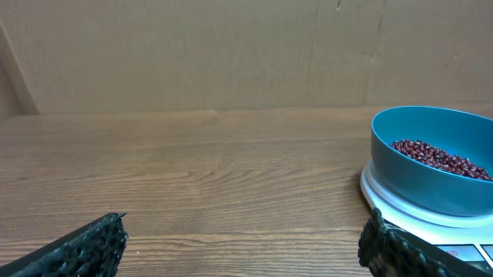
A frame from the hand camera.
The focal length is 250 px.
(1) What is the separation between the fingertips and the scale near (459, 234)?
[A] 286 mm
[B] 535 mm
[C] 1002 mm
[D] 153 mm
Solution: A
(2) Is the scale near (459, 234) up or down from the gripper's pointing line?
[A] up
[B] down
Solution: B
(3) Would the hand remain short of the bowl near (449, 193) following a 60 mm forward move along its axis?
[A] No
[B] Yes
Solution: B
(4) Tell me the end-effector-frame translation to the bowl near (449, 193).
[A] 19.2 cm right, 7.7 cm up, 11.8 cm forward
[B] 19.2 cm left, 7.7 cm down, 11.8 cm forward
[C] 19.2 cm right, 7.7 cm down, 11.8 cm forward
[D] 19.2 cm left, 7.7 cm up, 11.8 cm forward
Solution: C
